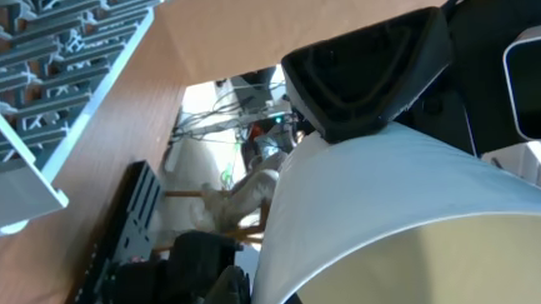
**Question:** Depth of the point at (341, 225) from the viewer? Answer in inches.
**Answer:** The camera is 3 in from the point at (341, 225).

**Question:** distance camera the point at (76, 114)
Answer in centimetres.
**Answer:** The camera is 44 cm from the point at (76, 114).

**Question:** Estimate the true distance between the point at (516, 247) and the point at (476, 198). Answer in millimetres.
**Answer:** My estimate is 59 mm.

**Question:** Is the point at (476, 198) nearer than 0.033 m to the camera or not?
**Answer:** No.

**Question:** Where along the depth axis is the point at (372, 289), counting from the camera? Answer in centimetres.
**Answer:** About 14 cm from the camera.

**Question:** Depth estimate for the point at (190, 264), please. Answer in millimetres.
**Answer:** That's 411 mm.

